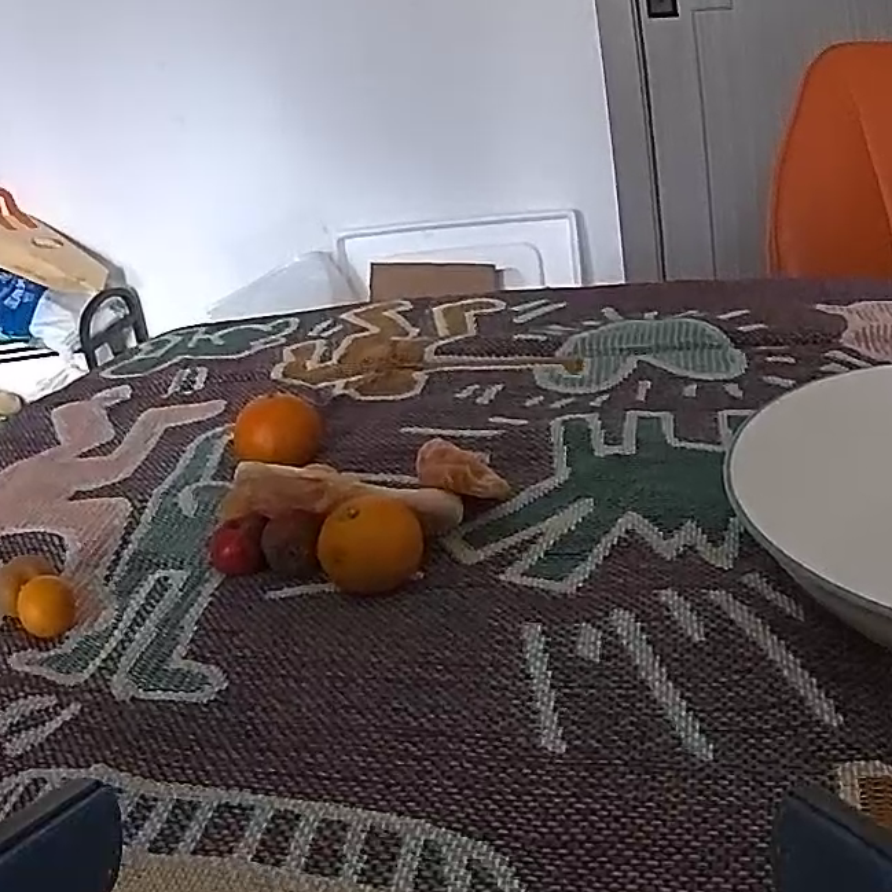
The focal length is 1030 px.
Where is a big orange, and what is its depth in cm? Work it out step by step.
Position in the image: (375, 538)
Edge pixels: (318, 544), (424, 544)
Span in pixels = 424 − 318 = 106 px
Physical span ≈ 3.9 cm
Depth = focal length × physical span / span in pixels = 1030 × 3.9 / 106 = 37.9 cm
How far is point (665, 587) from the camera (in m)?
0.352
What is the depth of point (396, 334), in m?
0.646
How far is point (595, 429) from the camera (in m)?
0.468
